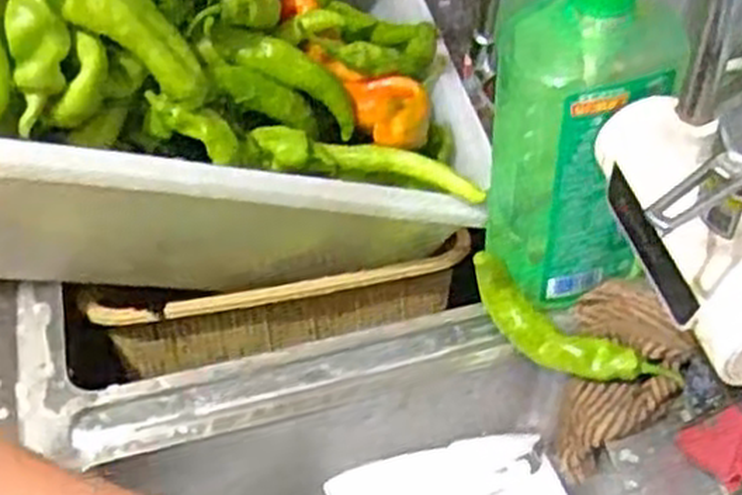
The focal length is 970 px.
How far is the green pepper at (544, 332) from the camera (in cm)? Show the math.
Opposite edges: (474, 254), (681, 386)
Actual size ≈ 15.5 cm
Size in the image = √((681 − 474)² + (386 − 254)²) = 246 px
Distance from the camera = focal length × actual size ÷ size in the image = 970 × 15.5 ÷ 246 = 61.1 cm
